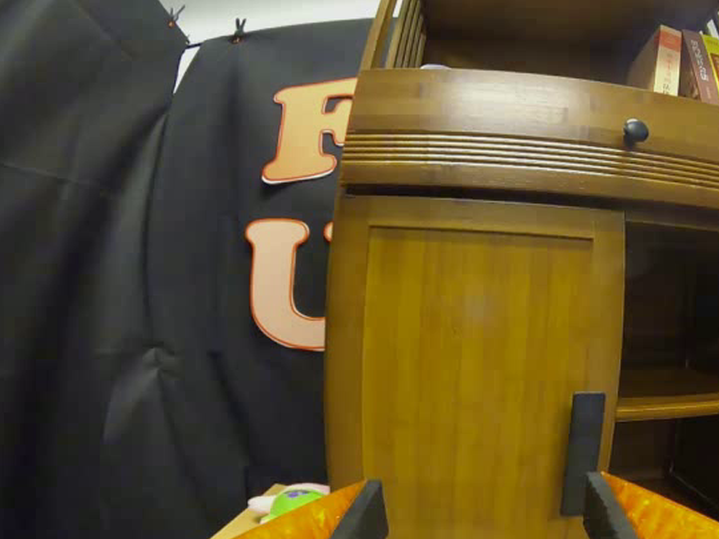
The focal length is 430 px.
Input: What is the Euclidean distance between the wooden shoe cabinet near (583, 147) and the shelf near (702, 399)?
[A] 57.0 in
[B] 115.6 in
[C] 13.9 in
[D] 28.1 in
Output: [C]
Input: What is the Euclidean distance between the knob near (635, 131) and the black vertical handle near (583, 454)?
[A] 14.7 in
[B] 22.3 in
Output: [A]
Input: What is the Euclidean distance between point (357, 495) and point (565, 51)?
[A] 164.7 in
[B] 82.4 in
[C] 41.2 in
Output: [C]
Input: What is the Euclidean distance between point (534, 75) and point (697, 313)?
[A] 22.0 in
[B] 44.8 in
[C] 91.4 in
[D] 186.4 in
Output: [A]
Input: What is the Euclidean distance between point (297, 394) and point (499, 181)?
[A] 17.9 in
[B] 31.5 in
Output: [B]
Input: Work out how far the black vertical handle near (583, 454) is from the camera's viewpoint.
[A] 12.7 in
[B] 25.3 in
Output: [A]
Input: From this vantage point, how far off is point (499, 181)?
[A] 15.2 in
[B] 26.7 in
[C] 47.0 in
[D] 8.6 in
Output: [A]
Input: please estimate depth for point (534, 75)
[A] 7.2 in
[B] 4.9 in
[C] 10.6 in
[D] 15.6 in
Output: [D]
